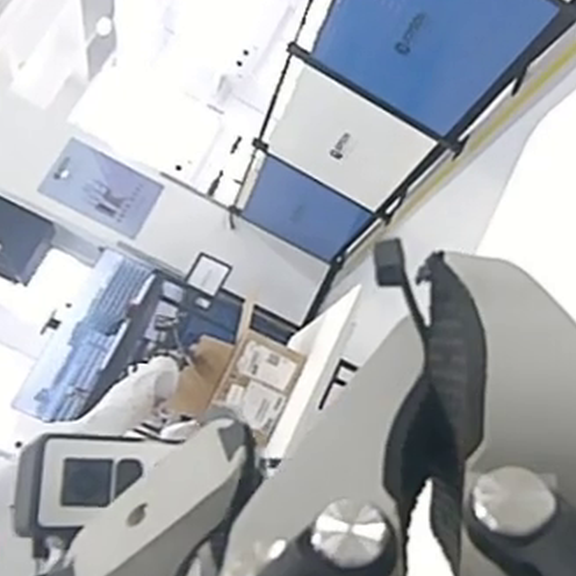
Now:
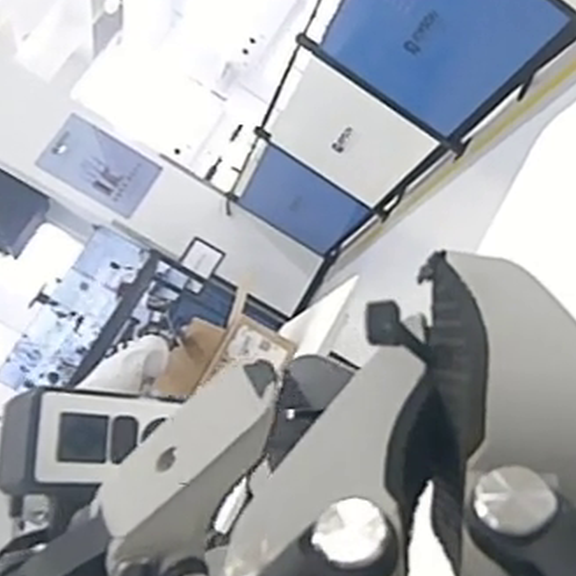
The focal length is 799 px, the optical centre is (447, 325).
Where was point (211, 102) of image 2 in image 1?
[209, 117]
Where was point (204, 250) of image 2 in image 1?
[210, 265]
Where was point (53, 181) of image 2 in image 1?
[57, 207]
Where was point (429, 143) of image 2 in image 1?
[426, 143]
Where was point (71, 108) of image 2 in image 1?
[70, 132]
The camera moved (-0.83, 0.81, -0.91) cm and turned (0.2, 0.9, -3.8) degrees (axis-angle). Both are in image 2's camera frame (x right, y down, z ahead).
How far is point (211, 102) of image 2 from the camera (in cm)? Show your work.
Same point in image 1: (209, 117)
Lens distortion: small
Corrected for the turn = (209, 117) rotated by (-0.2, -0.9, 3.8) degrees = (210, 103)
Shift in x = 210 - 211 = -1 px, too small to triangulate
Depth by eye ≈ 599.2 cm
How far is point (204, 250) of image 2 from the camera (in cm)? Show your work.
Same point in image 1: (210, 265)
Lens distortion: small
Corrected for the turn = (210, 265) rotated by (-0.2, -0.9, 3.8) degrees = (201, 251)
Shift in x = 201 - 204 = -3 px, too small to triangulate
Depth by eye ≈ 572.5 cm
